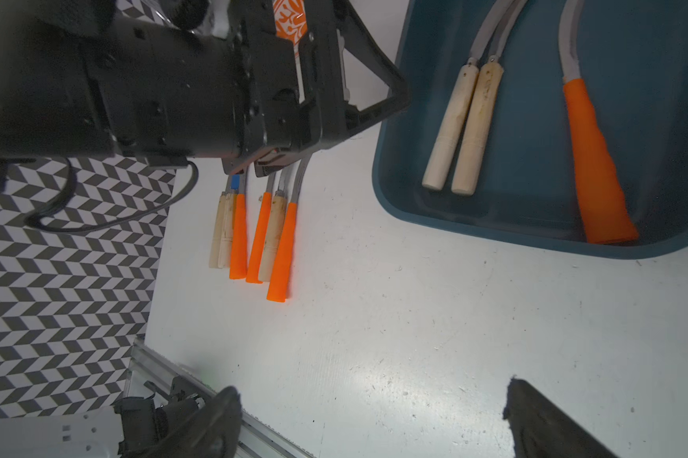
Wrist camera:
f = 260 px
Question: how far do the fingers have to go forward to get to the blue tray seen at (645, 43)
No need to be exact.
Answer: That'd be 8 in.

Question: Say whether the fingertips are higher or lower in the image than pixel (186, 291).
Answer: The fingertips are lower in the image.

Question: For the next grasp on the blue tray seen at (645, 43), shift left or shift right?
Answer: I'd say right.

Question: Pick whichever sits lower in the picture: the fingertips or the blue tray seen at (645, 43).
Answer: In the picture, the fingertips appear lower than the blue tray seen at (645, 43).

